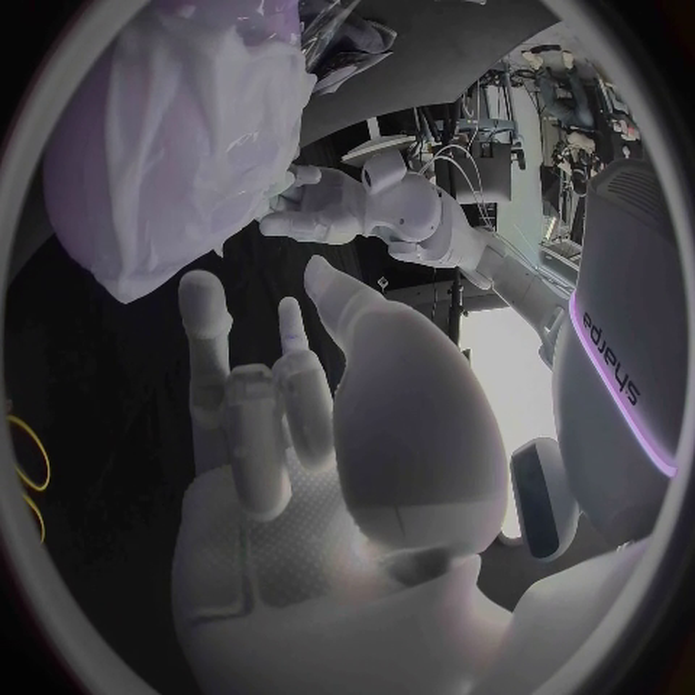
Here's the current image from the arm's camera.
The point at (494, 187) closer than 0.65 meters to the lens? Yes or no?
No.
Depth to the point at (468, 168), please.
Close to 0.873 meters.
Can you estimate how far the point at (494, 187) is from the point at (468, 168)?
Estimated: 0.193 meters.
